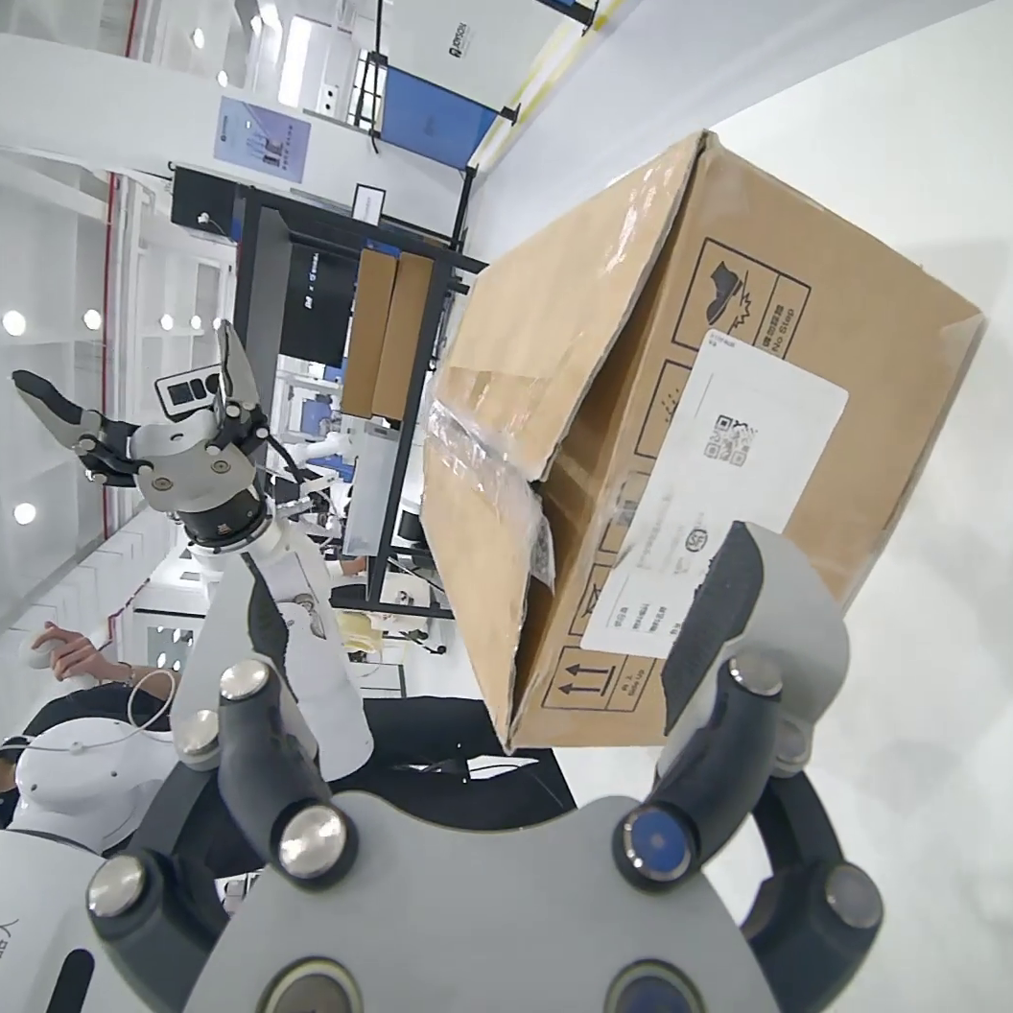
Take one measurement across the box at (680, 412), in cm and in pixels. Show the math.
Physical size: about 23.6 cm
Opposite edges: (491, 712), (813, 203)
Size in pixels = sqrt((813 - 491)^2 + (712 - 203)^2) = 602 px
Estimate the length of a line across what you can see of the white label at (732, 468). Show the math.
Physical size: about 13.1 cm
Opposite edges: (652, 656), (780, 359)
Size in pixels = sqrt((780 - 652)^2 + (656 - 359)^2) = 323 px
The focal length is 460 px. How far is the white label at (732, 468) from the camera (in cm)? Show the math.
Depth = focal length * physical size / size in pixels = 460 * 13.1 / 323 = 18.7 cm
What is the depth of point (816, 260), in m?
0.156
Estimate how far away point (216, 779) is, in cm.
7.3
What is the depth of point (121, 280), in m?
4.106
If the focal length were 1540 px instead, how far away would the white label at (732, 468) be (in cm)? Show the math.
Depth = focal length * physical size / size in pixels = 1540 * 13.1 / 323 = 62.5 cm
